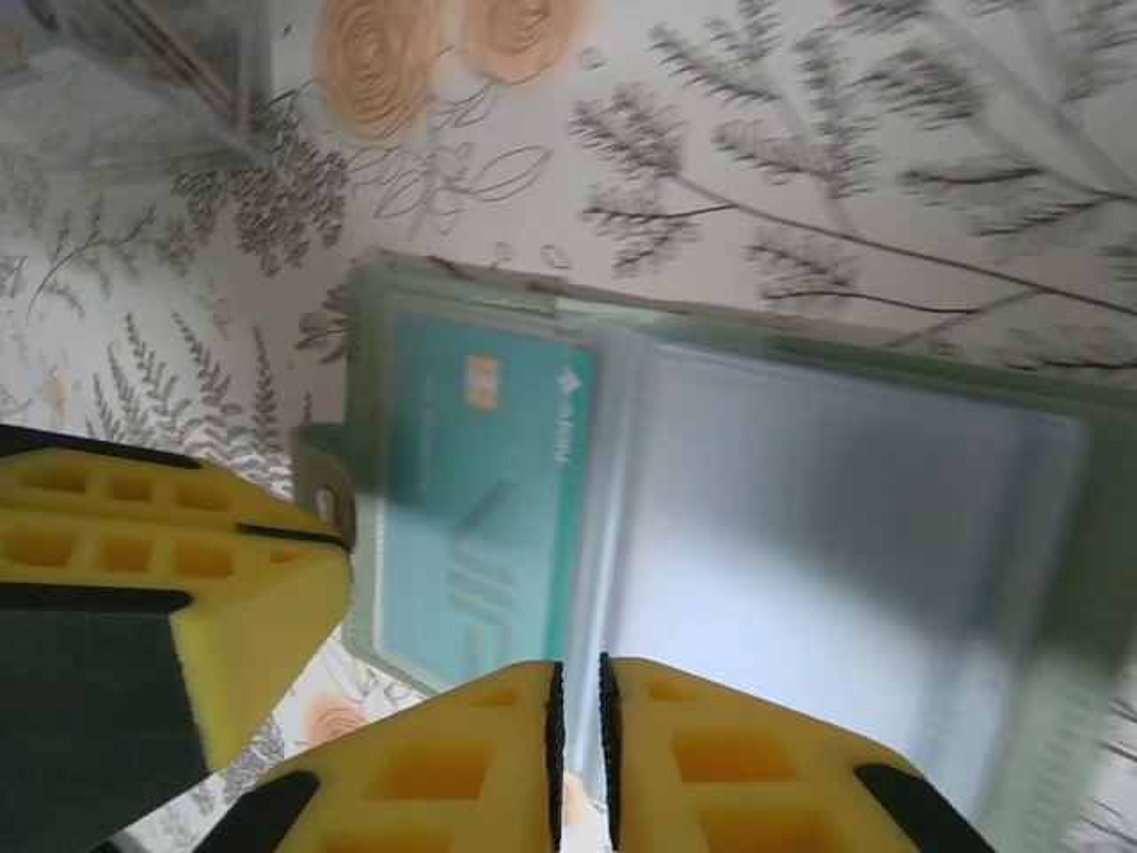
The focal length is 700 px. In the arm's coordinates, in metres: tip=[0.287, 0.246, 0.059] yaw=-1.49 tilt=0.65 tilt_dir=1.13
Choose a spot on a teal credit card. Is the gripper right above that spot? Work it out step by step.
Teal credit card: at (487, 407)
Going straight down, the gripper lands at: (699, 596)
Offset right in the image ≈ -0.048 m
Offset up in the image ≈ 0.032 m
Image right, in the arm's axes = (cos(yaw), sin(yaw)) = (cos(-1.49), sin(-1.49)) = (0.081, -0.997)
Image up, in the arm's axes = (-sin(yaw), cos(yaw)) = (0.997, 0.081)
Move = offset right × image right + offset up × image up = -0.048 × (0.081, -0.997) + 0.032 × (0.997, 0.081) = (0.028, 0.050) m
Goal = tip + move = (0.287, 0.246) + (0.028, 0.050) = (0.315, 0.296) m
Distance to move = √(0.028² + 0.050²) = 0.057 m
Lined up (within 0.02 m)? 0.057 ≥ 0.02, so no
